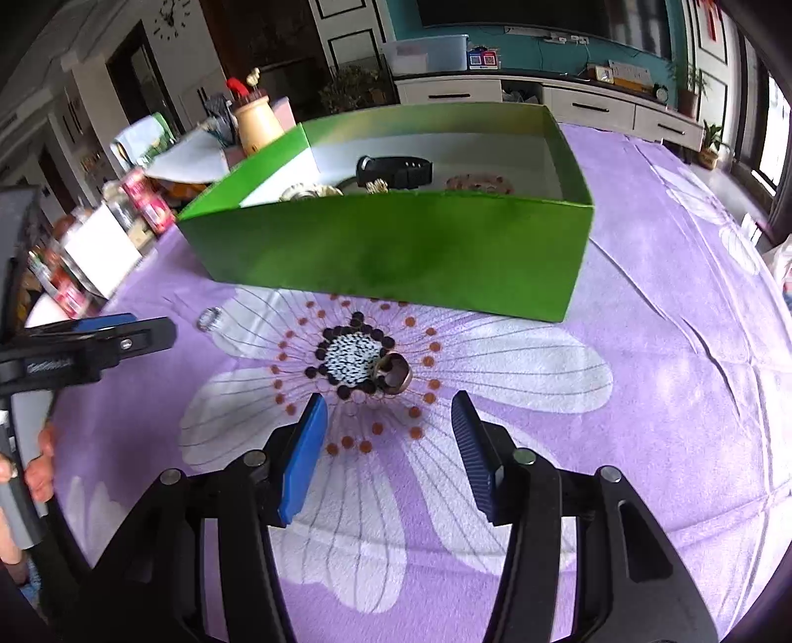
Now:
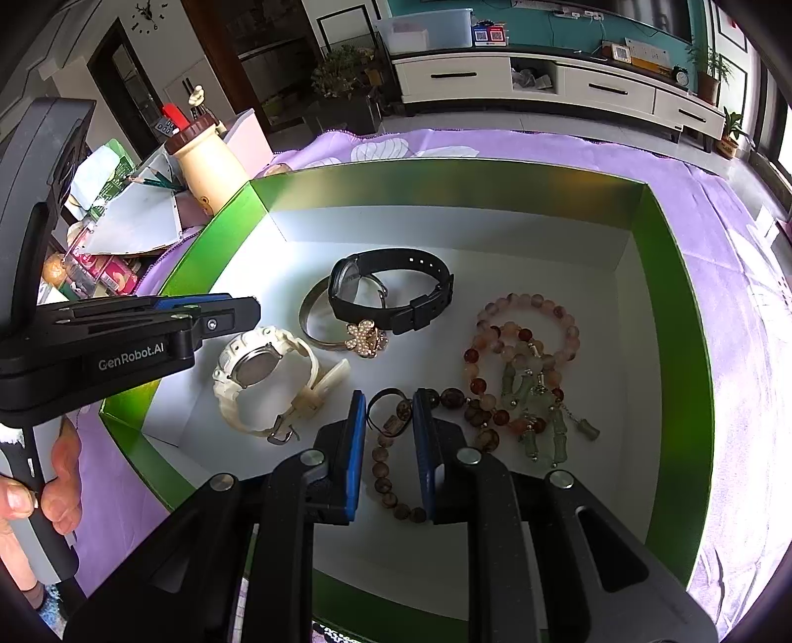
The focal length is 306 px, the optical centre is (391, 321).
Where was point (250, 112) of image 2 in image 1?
[286, 99]
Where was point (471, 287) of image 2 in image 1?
[445, 175]
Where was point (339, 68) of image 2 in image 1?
[347, 85]
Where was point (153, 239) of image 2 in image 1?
[203, 176]
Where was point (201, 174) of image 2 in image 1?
[253, 129]
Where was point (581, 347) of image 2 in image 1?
[516, 193]
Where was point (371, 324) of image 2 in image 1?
[382, 182]
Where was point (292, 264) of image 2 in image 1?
[323, 179]
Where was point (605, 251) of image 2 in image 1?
[531, 153]
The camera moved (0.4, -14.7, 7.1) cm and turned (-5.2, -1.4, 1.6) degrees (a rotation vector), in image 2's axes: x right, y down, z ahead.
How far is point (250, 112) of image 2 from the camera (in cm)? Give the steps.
Match in image 1: (286, 99)
Lens distortion: too large to triangulate
Depth by eye ≈ 33.6 cm
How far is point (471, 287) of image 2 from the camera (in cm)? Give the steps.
Match in image 1: (445, 175)
Lens distortion: too large to triangulate
Depth by eye ≈ 18.5 cm
